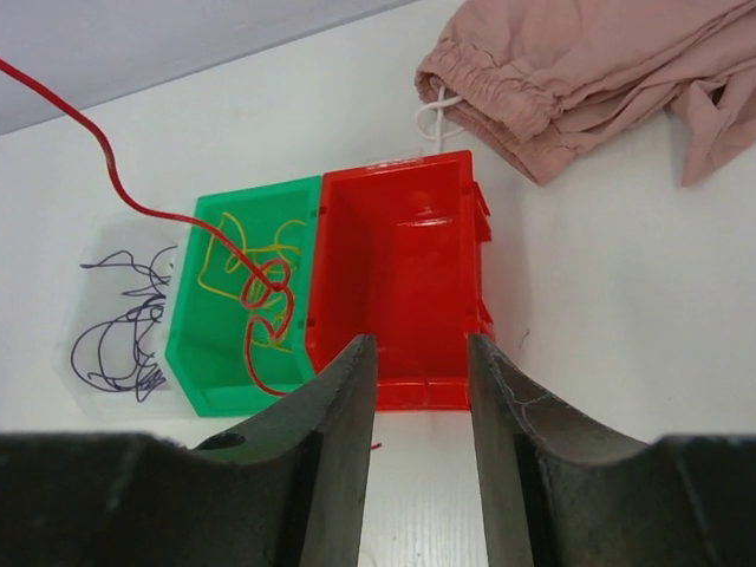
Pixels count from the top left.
Check the distance from my fingertips to the green tray near (275, 209). Report lengths in inches. Roughly is fine.
12 inches
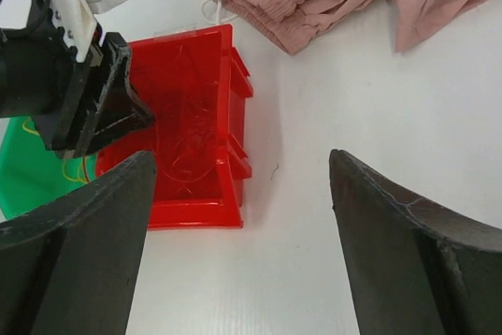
Check the distance from my fingertips to the green tray near (29, 182). Report lengths in inches. Roughly is fine.
14 inches
